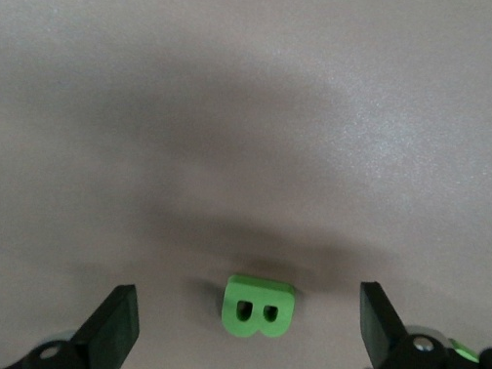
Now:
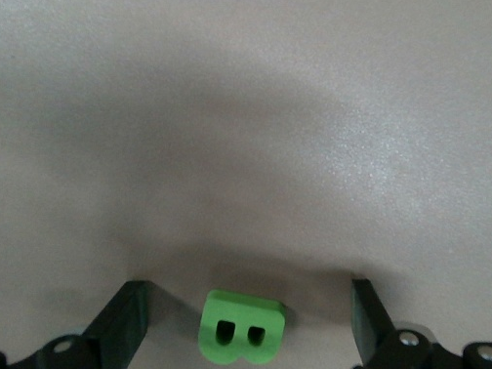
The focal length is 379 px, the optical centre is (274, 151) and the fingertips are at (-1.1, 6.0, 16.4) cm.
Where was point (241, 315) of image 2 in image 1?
[257, 296]
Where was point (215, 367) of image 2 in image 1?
[236, 339]
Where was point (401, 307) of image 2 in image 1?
[396, 288]
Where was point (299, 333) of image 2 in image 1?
[307, 309]
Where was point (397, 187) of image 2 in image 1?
[390, 184]
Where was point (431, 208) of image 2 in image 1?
[421, 202]
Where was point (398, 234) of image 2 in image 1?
[392, 225]
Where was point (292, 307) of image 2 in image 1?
[300, 287]
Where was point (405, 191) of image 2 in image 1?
[397, 188]
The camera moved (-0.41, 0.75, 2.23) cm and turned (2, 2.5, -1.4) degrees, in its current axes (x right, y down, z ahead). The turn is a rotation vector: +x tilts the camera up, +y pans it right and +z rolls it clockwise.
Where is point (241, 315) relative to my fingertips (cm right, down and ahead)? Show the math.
In image 1: (257, 296)
Lens distortion: small
Without the rotation = (257, 296) rotated by (-2, -2.5, 1.4) degrees = (236, 311)
Parallax in x = 236 - 241 = -5 px, too small to triangulate
Depth by eye ≈ 14.0 cm
Right of the camera = (x - centre x) * depth / focal length = (241 - 274) * 14.0 / 379 = -1.2 cm
Down from the camera = (y - centre y) * depth / focal length = (315 - 151) * 14.0 / 379 = 6.1 cm
Offset = (right, down, depth) - fingertips = (-1.2, 6.1, 14.0) - (-1.1, 6.0, 16.4) = (-0.1, 0.1, -2.4) cm
Between the fingers? yes
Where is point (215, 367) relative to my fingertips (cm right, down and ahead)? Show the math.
In image 1: (236, 339)
Lens distortion: small
Without the rotation = (236, 339) rotated by (-2, -2.5, 1.4) degrees = (213, 356)
Parallax in y = 356 - 367 = -11 px
Pixels from centre = 356 - 151 = 205 px
Depth = (focal length * move down - pixels from centre * move ahead) / parallax = (379 * 0.75 - 205 * 2.23) / (-11) = (284.25 - 457.15) / (-11) = -172.9 / (-11) = 15.7 cm
Right of the camera = (x - centre x) * depth / focal length = (215 - 274) * 15.7 / 379 = -2.4 cm
Down from the camera = (y - centre y) * depth / focal length = (367 - 151) * 15.7 / 379 = 8.9 cm
Offset = (right, down, depth) - fingertips = (-2.4, 8.9, 15.7) - (-1.1, 6.0, 16.4) = (-1.3, 2.9, -0.7) cm
Between the fingers? no
